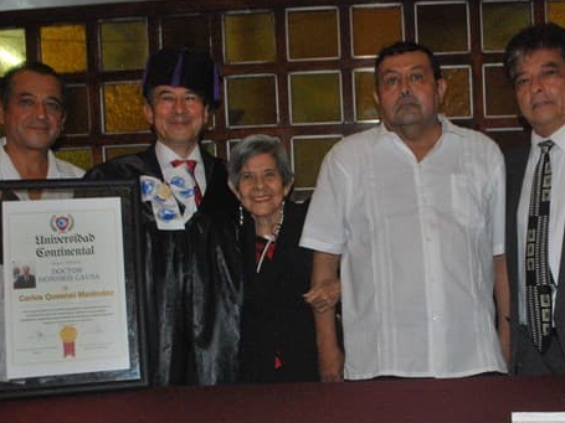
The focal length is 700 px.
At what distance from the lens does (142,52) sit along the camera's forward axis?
3.89 m

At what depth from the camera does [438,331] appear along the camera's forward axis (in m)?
2.10

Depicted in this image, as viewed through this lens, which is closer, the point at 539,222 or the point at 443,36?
the point at 539,222

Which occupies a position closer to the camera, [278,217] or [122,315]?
[122,315]

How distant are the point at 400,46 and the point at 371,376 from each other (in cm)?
108

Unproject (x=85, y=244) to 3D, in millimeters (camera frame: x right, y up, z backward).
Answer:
(-462, -80, -1702)

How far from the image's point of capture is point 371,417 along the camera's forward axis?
4.66 feet

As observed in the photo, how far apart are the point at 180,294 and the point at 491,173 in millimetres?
1078

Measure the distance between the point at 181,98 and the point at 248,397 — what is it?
1.22 m

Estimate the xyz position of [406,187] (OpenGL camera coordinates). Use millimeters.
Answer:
(397, 76, -2232)

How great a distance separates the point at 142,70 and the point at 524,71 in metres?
2.27

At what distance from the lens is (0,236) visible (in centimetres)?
168

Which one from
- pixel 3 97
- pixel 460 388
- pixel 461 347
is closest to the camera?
pixel 460 388

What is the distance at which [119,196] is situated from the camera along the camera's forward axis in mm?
1741

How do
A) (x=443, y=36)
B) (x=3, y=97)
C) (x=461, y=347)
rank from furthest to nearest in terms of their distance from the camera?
(x=443, y=36) > (x=3, y=97) > (x=461, y=347)

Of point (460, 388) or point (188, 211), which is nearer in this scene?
point (460, 388)

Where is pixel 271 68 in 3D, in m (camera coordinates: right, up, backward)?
(-0.06, 0.76, -3.79)

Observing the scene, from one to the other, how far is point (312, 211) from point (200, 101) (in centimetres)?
58

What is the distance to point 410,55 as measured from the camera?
7.57 feet

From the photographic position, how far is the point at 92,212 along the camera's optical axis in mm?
1720

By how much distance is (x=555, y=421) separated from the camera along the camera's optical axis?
1.30m

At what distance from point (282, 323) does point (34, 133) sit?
1.13 meters

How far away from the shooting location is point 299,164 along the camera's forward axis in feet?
12.5
